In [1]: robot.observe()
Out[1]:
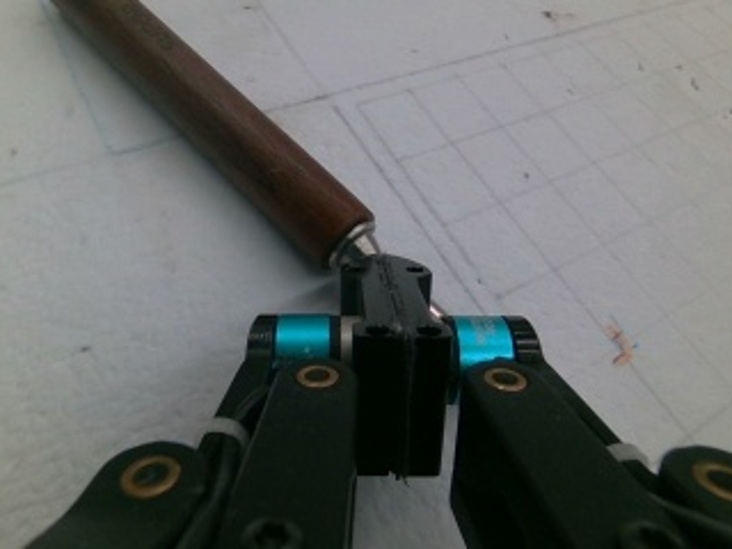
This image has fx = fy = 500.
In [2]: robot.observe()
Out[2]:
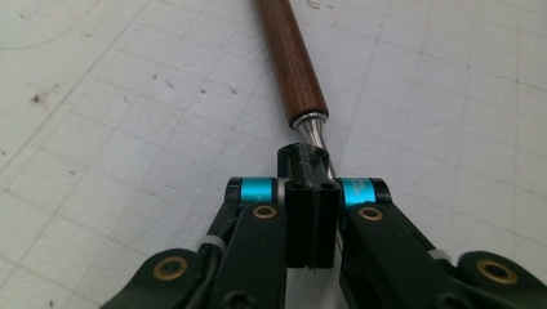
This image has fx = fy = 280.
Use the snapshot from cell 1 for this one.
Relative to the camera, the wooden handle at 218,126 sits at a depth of 10 centimeters.
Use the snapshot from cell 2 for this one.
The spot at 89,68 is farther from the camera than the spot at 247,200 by 6 centimeters.
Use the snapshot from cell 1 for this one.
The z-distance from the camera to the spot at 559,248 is 14 centimeters.
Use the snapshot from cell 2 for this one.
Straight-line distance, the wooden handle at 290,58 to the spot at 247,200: 7 centimeters.
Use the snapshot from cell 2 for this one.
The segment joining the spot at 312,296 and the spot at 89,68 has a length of 14 centimeters.
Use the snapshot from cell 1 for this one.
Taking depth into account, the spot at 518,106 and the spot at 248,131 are 10 centimeters apart.
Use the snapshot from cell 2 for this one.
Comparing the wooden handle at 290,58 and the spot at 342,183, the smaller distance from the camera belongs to the spot at 342,183.
